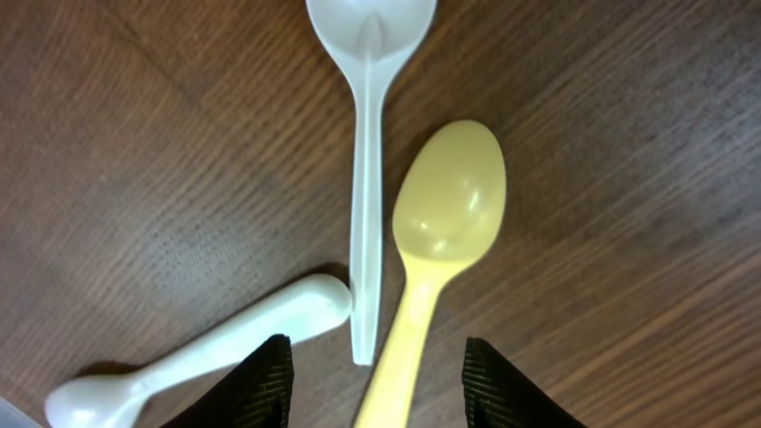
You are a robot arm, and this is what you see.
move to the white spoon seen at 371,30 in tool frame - 0.2 centimeters left, then 7.3 centimeters up, then 4.9 centimeters forward
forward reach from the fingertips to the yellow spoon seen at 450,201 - 3.7 centimeters
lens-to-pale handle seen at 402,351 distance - 14.4 centimeters
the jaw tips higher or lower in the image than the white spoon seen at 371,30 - lower
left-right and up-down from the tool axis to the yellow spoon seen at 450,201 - 2.2 centimeters right, then 2.5 centimeters up
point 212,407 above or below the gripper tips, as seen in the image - below
